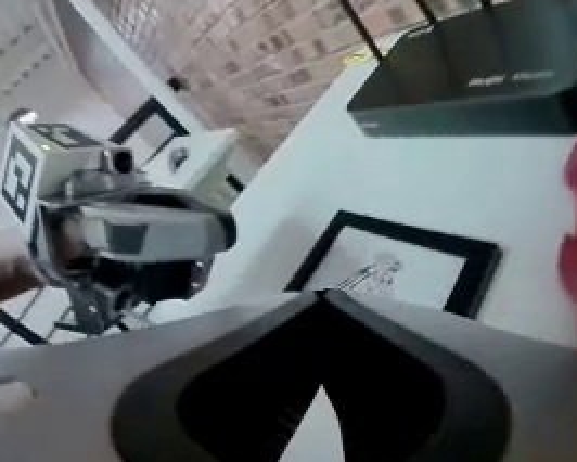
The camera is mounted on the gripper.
The spot at pixel x=508, y=94 is at a depth of 0.19 m.
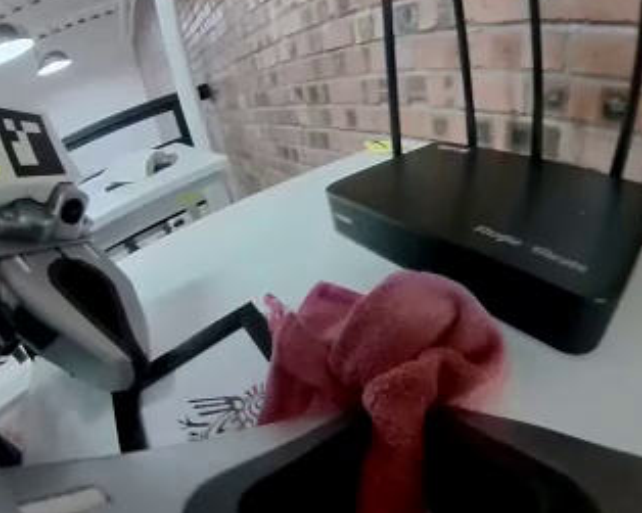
The cloth at x=375, y=336 is at a depth of 0.10 m.
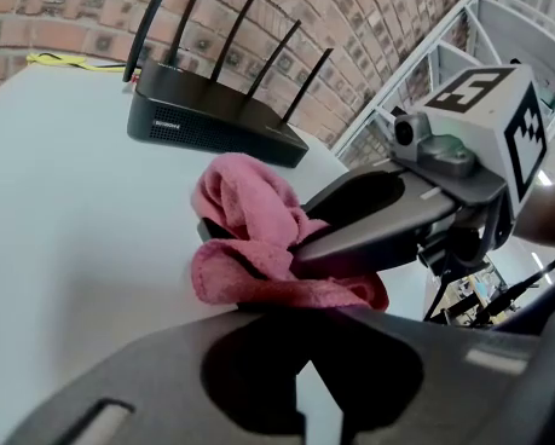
The spot at pixel x=283, y=149 is at a depth of 0.26 m.
